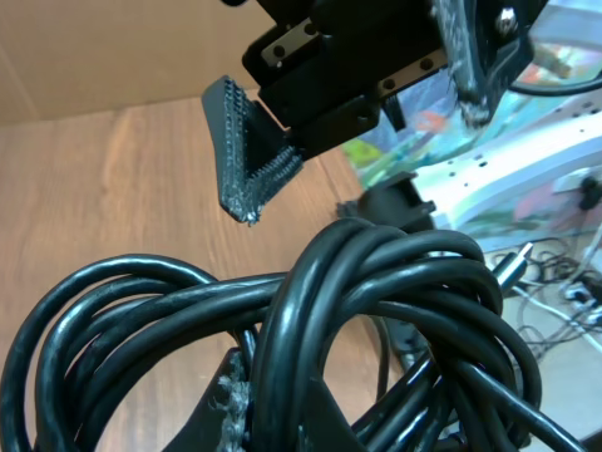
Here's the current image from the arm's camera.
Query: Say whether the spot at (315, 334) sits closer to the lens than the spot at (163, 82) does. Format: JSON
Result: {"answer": true}
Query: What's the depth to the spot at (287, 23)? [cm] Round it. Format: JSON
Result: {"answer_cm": 21}
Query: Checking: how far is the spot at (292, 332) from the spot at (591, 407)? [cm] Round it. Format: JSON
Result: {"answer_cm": 164}
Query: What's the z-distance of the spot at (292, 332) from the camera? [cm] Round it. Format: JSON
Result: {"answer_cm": 7}
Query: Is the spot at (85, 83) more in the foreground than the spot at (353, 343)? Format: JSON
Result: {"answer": false}
